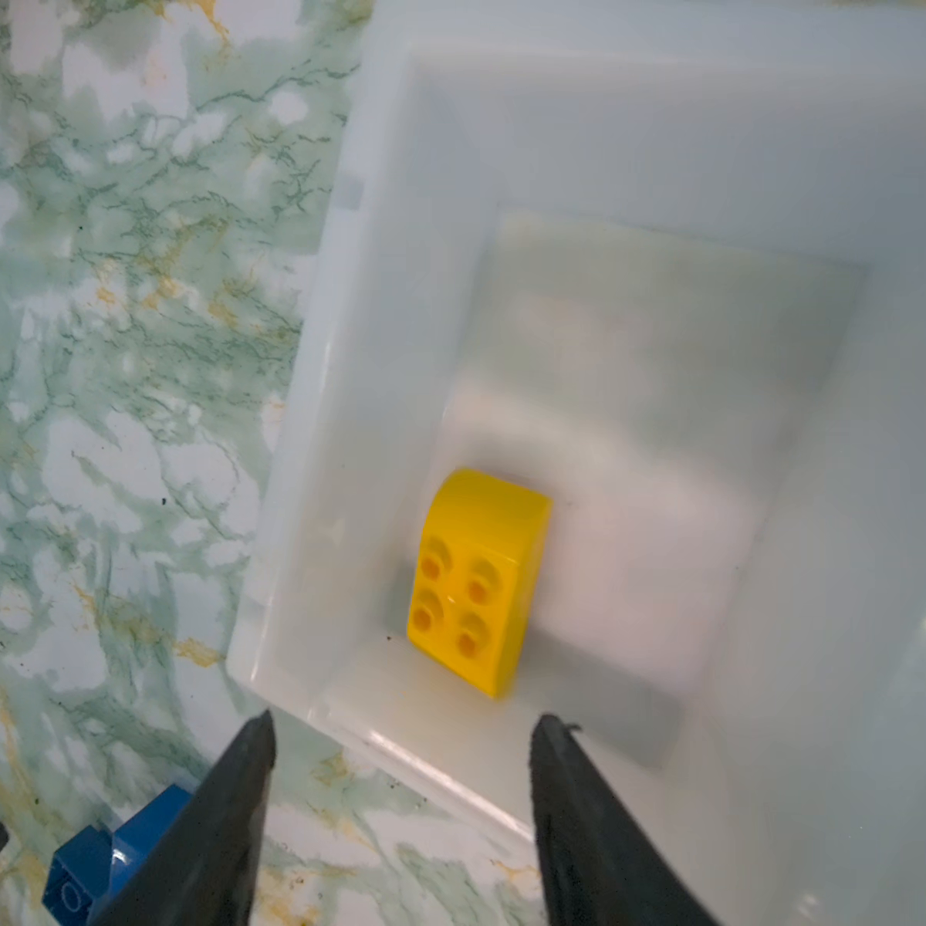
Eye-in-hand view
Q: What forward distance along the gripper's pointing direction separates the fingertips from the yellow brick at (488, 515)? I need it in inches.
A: 2.4
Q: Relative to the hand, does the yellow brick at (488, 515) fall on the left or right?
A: right
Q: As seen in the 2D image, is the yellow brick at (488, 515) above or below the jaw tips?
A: above
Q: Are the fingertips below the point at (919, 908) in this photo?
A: no
